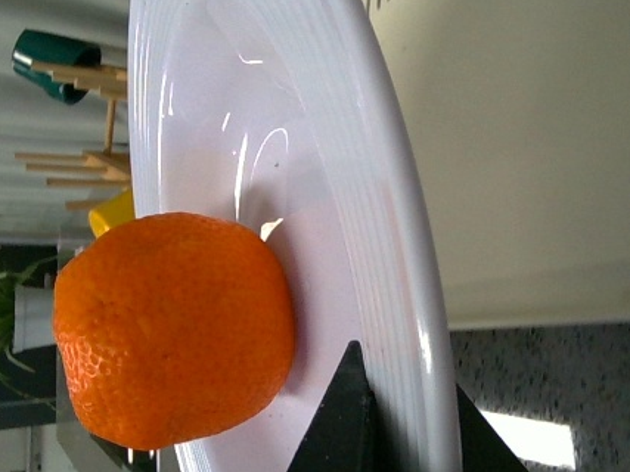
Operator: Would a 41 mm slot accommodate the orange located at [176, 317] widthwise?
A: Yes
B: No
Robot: B
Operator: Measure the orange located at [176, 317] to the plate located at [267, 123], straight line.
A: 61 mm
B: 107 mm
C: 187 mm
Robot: A
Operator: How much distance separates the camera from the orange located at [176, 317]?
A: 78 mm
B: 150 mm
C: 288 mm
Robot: B
